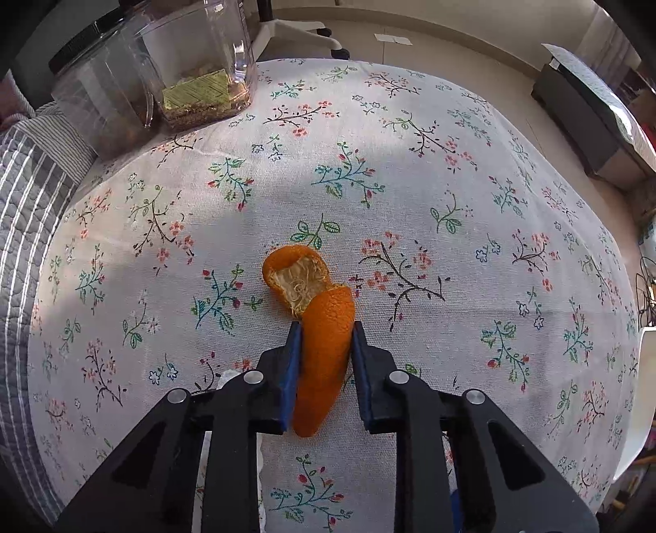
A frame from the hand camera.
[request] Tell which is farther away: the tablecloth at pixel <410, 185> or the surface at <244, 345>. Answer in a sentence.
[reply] Comparing the tablecloth at pixel <410, 185> with the surface at <244, 345>, the object at greater depth is the tablecloth at pixel <410, 185>.
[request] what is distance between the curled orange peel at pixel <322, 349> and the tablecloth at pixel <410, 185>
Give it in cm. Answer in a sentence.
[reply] The distance separating the curled orange peel at pixel <322, 349> and the tablecloth at pixel <410, 185> is roughly 11.6 centimeters.
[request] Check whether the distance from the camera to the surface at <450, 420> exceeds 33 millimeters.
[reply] yes
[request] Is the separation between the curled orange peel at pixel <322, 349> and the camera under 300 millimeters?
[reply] yes
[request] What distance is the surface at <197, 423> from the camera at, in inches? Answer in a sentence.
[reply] The camera sees the surface at <197, 423> at a depth of 2.4 inches.
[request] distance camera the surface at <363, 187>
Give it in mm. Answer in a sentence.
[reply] The estimated depth of the surface at <363, 187> from the camera is 153 millimeters.
